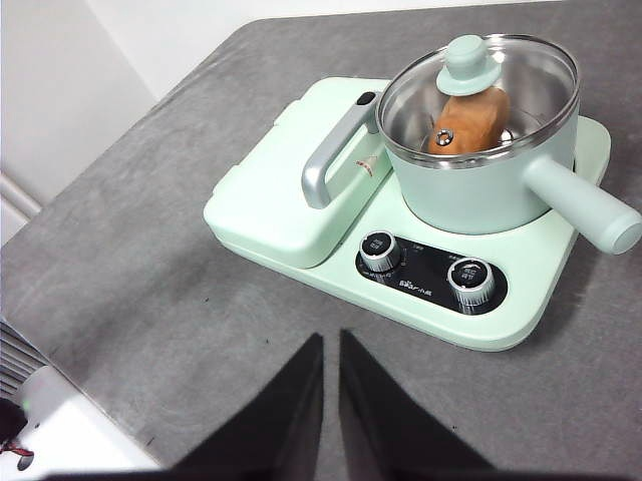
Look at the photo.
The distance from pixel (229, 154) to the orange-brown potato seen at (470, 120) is 45.0 centimeters.
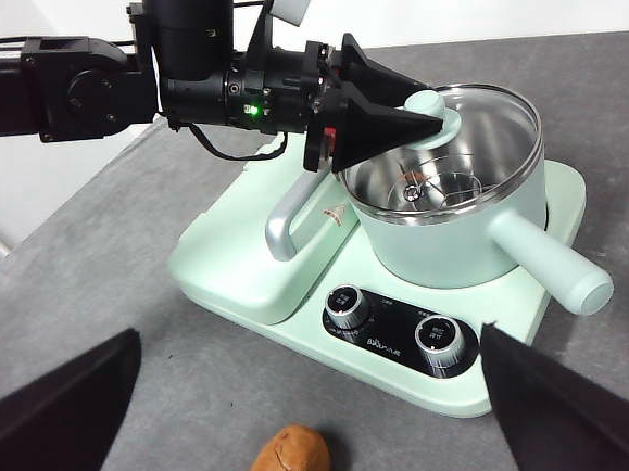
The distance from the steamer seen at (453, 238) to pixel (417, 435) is 16.0 centimeters.
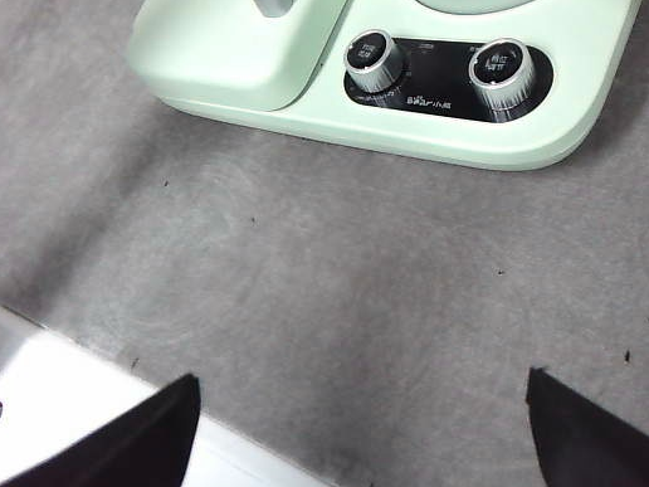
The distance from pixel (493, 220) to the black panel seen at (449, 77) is 9.2 centimeters.
